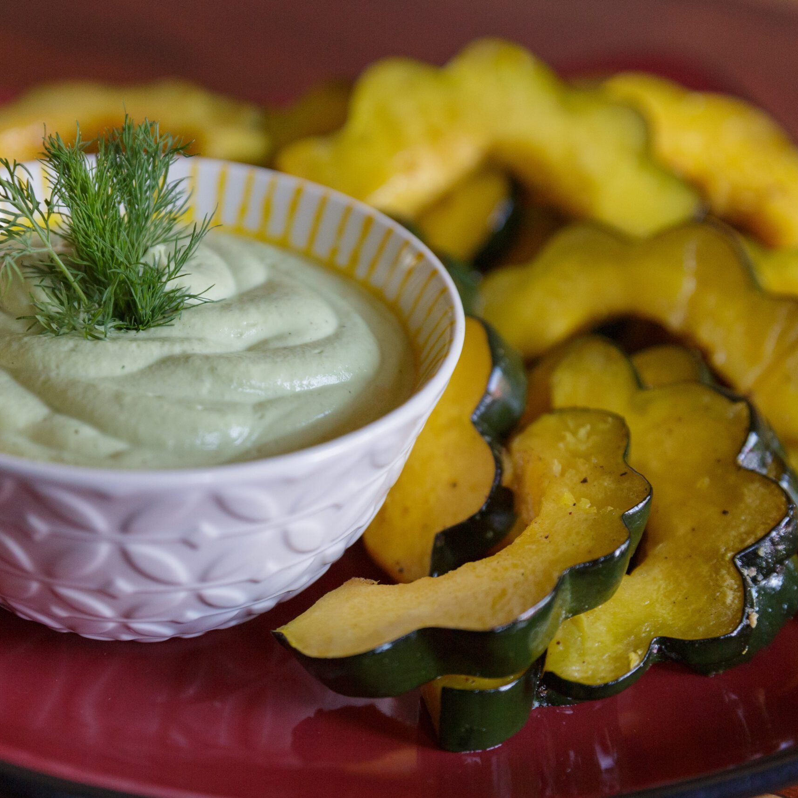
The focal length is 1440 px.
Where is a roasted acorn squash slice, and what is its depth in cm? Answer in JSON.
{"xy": [500, 129], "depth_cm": 36.6}
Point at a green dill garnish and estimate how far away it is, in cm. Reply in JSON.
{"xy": [93, 232], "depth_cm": 25.9}
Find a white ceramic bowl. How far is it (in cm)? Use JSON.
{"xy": [140, 512], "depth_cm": 21.7}
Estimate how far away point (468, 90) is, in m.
0.367
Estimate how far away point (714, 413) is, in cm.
27.8
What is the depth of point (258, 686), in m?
0.251
